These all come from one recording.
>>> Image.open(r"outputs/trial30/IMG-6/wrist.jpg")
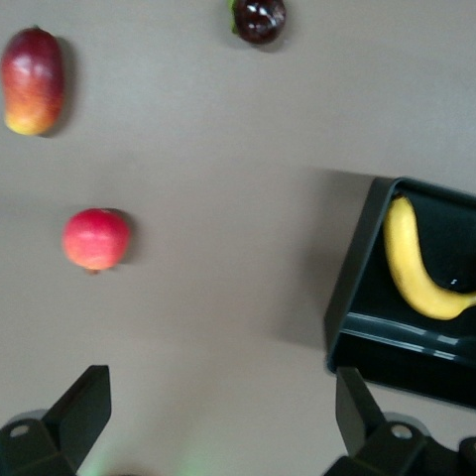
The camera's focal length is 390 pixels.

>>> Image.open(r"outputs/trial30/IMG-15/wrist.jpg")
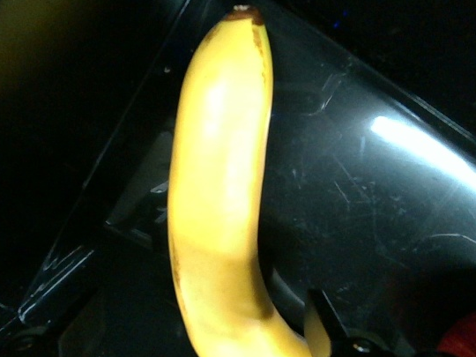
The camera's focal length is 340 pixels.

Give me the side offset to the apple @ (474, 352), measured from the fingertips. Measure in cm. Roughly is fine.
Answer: right by 11
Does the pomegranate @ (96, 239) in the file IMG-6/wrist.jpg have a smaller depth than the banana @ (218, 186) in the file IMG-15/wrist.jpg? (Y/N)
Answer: N
